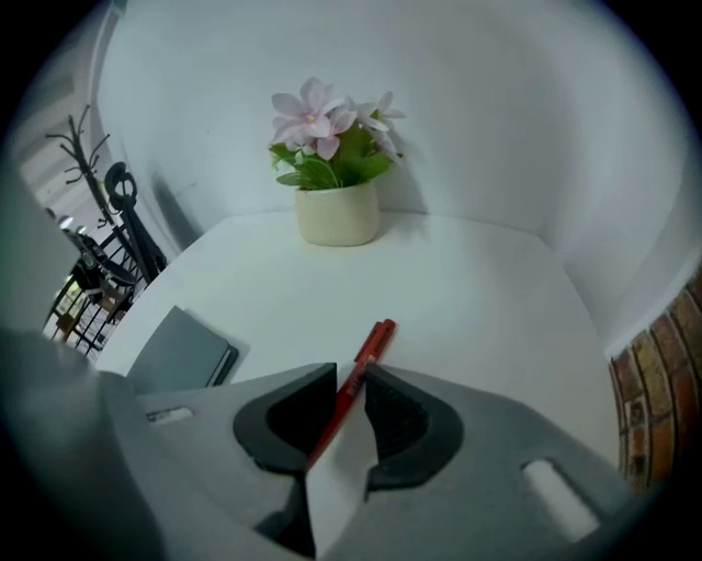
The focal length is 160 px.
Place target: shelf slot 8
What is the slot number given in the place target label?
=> Slot 8
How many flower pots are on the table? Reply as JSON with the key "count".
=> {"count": 1}
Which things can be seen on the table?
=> A pot of pink flowers, a red pen and a dark grey notebook-like object are on the table.
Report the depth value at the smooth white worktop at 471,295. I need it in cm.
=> 15.6 centimetres
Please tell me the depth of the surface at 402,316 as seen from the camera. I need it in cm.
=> 14.9 centimetres
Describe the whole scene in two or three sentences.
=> A gripper reaches over a white tabletop, with a red pen between its dark fingertips and a dark grey notebook-like object to the left. A pale pot of pink flowers with green leaves stands at the back against a white wall. A dark coat rack is visible in the background on the left, and some brickwork shows on the right.
